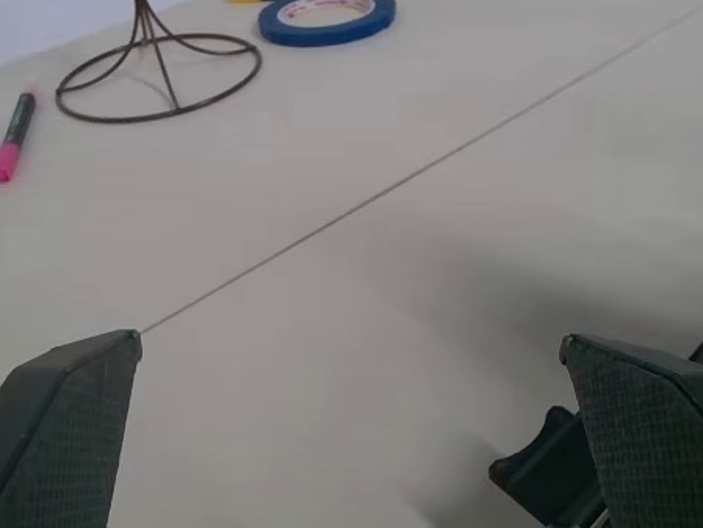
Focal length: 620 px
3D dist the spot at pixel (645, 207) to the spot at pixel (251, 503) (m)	0.217
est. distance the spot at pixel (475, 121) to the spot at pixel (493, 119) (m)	0.011
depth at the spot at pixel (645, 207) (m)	0.291
